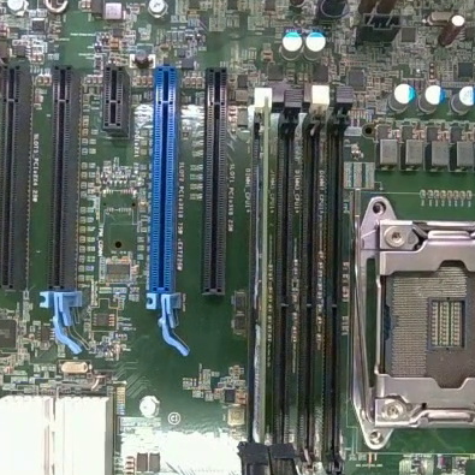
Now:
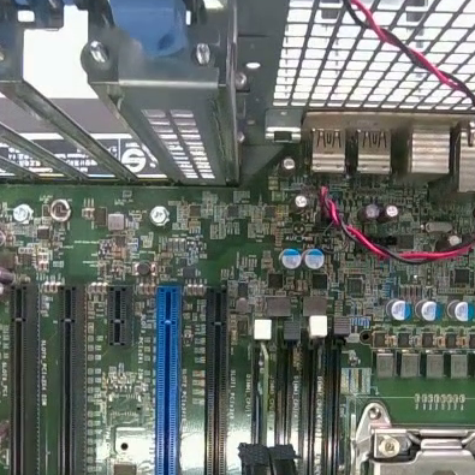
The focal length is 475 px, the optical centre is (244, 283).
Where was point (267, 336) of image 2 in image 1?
[268, 104]
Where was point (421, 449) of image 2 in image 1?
[428, 239]
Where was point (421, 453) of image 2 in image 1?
[428, 242]
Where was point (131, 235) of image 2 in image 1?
[129, 27]
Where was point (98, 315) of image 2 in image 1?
[93, 108]
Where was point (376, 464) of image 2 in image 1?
[382, 254]
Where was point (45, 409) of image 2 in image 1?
[35, 205]
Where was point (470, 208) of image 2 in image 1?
[473, 2]
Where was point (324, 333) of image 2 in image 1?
[326, 104]
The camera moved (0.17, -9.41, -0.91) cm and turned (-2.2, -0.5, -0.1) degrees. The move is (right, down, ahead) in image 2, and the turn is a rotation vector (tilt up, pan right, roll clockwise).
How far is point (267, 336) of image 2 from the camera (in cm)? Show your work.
Same point in image 1: (268, 104)
Lens distortion: small
Without the rotation = (268, 104) rotated by (2.2, 0.5, 0.1) degrees = (273, 83)
Parallax in y = 83 − 336 = -253 px
Pixels from centre = 83 − 283 = -200 px
Depth = (focal length × move down − pixels from centre × move ahead) ÷ parallax = (475 × (-9.41) − (-200) × (-0.91)) ÷ (-253) = (-4469.75 − 182) ÷ (-253) = -4651.75 ÷ (-253) = 18.4 cm
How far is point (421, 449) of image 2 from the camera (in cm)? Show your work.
Same point in image 1: (428, 239)
Lens distortion: small
Without the rotation = (428, 239) rotated by (2.2, 0.5, 0.1) degrees = (434, 221)
Parallax in y = 221 − 449 = -228 px
Pixels from centre = 221 − 283 = -62 px
Depth = (focal length × move down − pixels from centre × move ahead) ÷ parallax = (475 × (-9.41) − (-62) × (-0.91)) ÷ (-228) = (-4469.75 − 56.42) ÷ (-228) = -4526.17 ÷ (-228) = 19.9 cm
